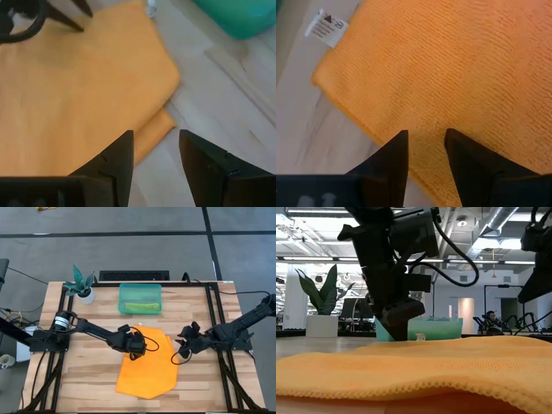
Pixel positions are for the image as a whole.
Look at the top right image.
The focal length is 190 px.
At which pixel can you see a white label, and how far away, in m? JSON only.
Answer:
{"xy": [327, 28], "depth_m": 0.130}

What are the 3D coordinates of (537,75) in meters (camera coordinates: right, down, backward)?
(0.063, -0.014, -0.097)

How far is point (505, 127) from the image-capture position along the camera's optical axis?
9.8cm

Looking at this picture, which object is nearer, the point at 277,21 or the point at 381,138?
the point at 381,138

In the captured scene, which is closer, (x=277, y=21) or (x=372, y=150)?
(x=372, y=150)

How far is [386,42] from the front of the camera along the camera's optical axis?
122mm

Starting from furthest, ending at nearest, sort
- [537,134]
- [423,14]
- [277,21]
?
[277,21] → [423,14] → [537,134]

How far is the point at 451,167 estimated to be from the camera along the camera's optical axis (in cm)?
9.6

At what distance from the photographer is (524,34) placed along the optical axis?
10.0cm

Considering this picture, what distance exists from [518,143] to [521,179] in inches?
2.30

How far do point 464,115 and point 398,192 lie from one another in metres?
0.055

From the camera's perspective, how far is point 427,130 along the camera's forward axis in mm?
109

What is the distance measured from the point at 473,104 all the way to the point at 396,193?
2.49 inches

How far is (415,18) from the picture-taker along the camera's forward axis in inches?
4.62

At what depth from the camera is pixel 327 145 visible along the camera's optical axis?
0.129m

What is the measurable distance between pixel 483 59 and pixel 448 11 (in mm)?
36

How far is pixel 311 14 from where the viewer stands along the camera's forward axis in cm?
14.0

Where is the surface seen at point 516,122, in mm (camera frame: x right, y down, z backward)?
(53, 10, -98)
